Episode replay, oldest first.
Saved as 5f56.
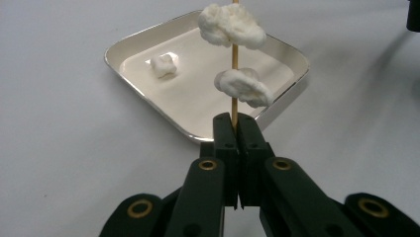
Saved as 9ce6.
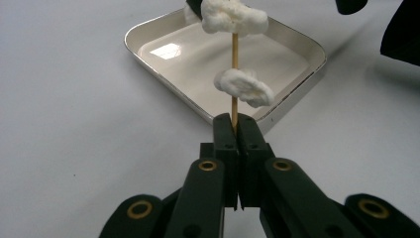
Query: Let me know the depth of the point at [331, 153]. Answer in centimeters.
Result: 15.7
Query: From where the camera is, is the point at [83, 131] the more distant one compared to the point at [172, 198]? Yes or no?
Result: yes
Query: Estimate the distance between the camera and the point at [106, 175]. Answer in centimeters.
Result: 13.3
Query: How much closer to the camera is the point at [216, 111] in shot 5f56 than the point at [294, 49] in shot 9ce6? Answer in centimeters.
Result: 5.0
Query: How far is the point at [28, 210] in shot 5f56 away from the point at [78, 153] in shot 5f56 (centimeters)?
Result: 4.1
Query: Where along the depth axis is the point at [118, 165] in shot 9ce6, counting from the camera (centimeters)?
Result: 13.7
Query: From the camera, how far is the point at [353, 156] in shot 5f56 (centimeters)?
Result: 16.1
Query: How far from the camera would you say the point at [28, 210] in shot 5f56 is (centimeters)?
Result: 12.2
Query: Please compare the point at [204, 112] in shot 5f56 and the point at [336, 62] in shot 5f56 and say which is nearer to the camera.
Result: point at [204, 112] in shot 5f56
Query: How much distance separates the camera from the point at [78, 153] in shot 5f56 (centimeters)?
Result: 14.7
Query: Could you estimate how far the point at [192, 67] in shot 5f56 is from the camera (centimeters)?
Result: 21.2
